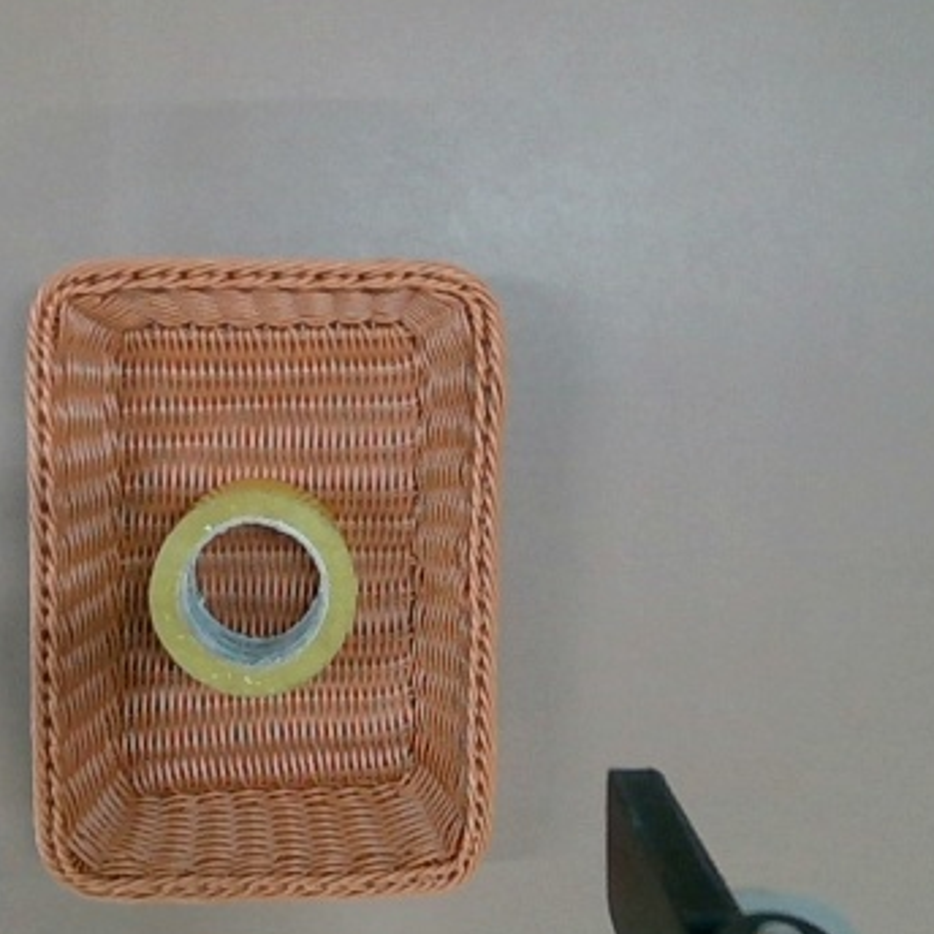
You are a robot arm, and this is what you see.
If I want the fingers aimed exactly at the basket at (346, 384), how do I shift them without going forward (millimeters)? Digits only. Count right and down as positive.
Answer:
(3, -23)
Tell me if the tape at (237, 663) is further right than the fingers. (yes/no)
Answer:
No
What's the approach distance from the fingertips to the basket at (346, 384) (millimeters)? Digits only.
Answer:
445
would 640 mm of forward travel leave the gripper short of the tape at (237, 663)
(yes/no)
Answer:
No
